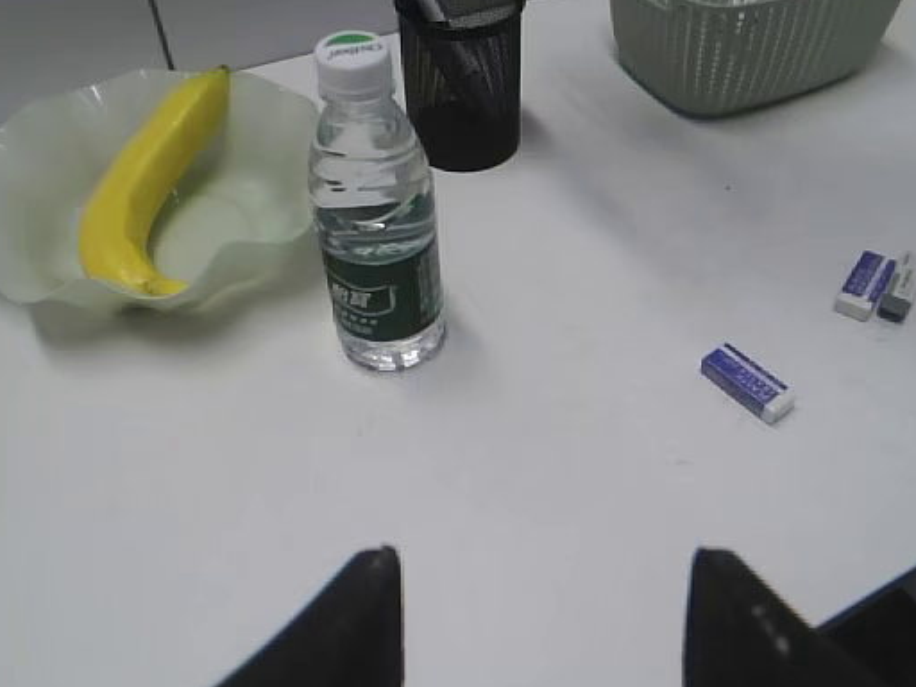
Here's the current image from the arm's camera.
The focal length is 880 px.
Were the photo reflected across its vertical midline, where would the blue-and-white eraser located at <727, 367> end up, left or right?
Left.

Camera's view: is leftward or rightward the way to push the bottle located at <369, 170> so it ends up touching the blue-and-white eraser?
Rightward.

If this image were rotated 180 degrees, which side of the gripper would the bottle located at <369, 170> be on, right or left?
Right.

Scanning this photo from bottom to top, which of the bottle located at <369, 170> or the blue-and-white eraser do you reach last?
The bottle.

